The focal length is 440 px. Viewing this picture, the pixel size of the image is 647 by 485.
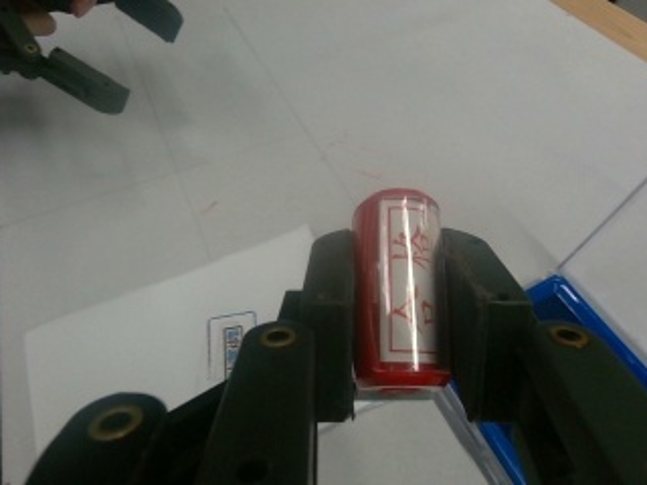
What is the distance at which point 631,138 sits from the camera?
299mm

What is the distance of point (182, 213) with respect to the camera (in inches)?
10.74

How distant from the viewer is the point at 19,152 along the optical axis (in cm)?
30.9

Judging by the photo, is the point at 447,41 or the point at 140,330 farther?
the point at 447,41

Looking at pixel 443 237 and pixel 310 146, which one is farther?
pixel 310 146

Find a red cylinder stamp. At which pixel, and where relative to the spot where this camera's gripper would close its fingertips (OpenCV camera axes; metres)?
(399, 294), offset (-0.002, 0.004, -0.023)

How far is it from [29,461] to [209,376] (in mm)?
78

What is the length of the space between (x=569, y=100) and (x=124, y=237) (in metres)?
0.33

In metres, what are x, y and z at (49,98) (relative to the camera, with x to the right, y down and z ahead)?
(-0.204, -0.108, 0.343)

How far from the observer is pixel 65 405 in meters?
0.21

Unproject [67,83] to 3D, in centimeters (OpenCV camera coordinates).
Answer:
(-13.9, -8.7, 24.9)

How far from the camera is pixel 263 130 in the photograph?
1.036 ft

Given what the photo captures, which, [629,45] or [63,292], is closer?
[63,292]

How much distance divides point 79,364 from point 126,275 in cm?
5.1

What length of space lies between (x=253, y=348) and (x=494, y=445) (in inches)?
5.77

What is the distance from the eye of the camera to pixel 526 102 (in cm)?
32.6

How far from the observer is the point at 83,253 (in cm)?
25.8

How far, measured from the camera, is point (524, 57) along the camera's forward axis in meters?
0.36
